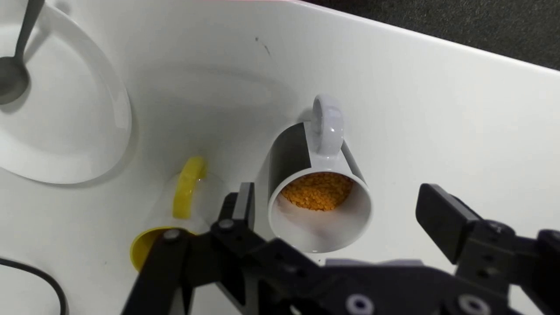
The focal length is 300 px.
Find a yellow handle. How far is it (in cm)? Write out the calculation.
Location: (193, 173)
Endpoints: (176, 217), (199, 156)
Span in pixels = sqrt((199 - 176)**2 + (217 - 156)**2) = 65 px
True span ~ 6.5 cm
Distance from the camera = focal length * true span / span in pixels = 300 * 6.5 / 65 = 30.0 cm
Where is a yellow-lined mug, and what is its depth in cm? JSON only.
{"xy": [187, 206], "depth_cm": 26.3}
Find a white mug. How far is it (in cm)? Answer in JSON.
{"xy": [309, 150], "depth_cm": 25.2}
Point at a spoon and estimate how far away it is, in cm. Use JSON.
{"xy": [14, 75], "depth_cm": 27.6}
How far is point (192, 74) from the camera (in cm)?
28.8
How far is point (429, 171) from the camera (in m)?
0.343
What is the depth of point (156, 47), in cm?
27.6
